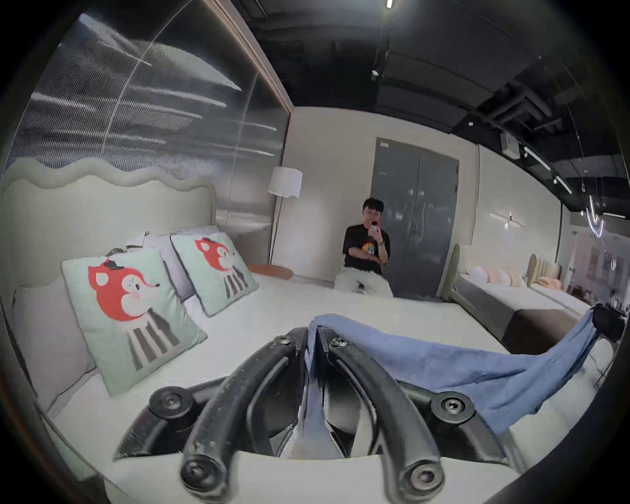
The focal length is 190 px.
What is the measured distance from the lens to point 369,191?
254.0 centimetres

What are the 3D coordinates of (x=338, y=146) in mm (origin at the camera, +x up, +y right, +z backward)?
(1564, 348, -2480)

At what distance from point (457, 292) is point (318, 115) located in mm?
3455

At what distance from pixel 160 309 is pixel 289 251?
2.41m

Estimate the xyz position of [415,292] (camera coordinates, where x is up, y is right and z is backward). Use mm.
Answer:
(-664, 1636, -2713)

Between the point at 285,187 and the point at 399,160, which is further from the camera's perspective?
the point at 399,160

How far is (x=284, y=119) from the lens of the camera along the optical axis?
2.38 m

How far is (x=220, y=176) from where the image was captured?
135.2 cm

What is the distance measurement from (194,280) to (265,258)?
1890 millimetres

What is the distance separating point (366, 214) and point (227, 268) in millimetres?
1284

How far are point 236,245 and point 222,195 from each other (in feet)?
1.84

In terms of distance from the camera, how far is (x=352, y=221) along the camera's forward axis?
8.681 feet

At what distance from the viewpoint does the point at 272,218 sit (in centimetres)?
268.3

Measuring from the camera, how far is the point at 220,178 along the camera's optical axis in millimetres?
1348

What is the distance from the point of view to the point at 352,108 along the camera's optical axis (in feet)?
7.64

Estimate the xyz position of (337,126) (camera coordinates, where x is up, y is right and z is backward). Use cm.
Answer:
(190.6, 33.2, -242.6)

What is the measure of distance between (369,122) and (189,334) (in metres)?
3.17

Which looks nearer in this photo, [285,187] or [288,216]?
[285,187]

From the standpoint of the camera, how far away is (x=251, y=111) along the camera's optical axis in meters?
1.51

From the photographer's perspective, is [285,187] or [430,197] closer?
[285,187]

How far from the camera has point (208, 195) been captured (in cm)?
118.0
